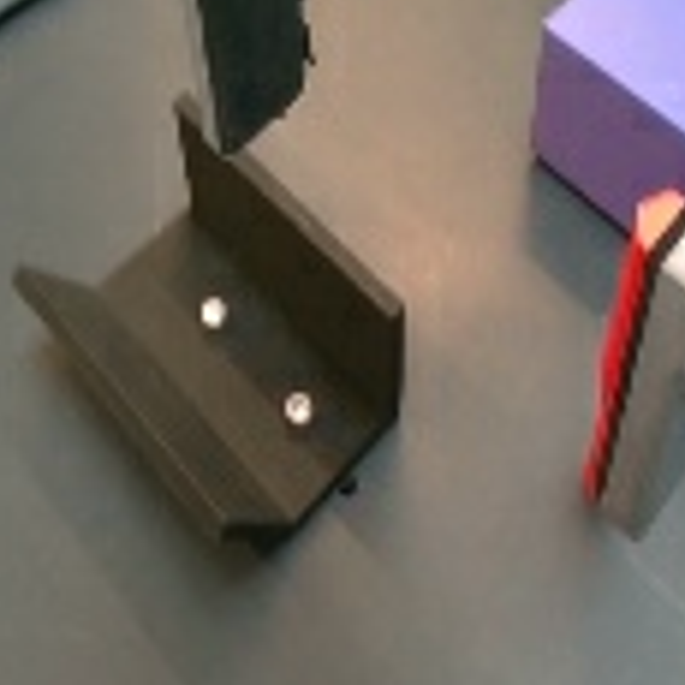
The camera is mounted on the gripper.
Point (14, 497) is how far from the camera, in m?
Depth: 0.347 meters.
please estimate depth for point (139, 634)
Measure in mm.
319 millimeters.
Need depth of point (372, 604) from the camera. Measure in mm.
It's roughly 321 millimeters from the lens.
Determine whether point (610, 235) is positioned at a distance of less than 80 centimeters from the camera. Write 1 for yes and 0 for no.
1
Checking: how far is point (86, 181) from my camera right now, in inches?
16.7 inches or so.
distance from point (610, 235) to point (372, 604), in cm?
I'd say 16.7 centimeters.
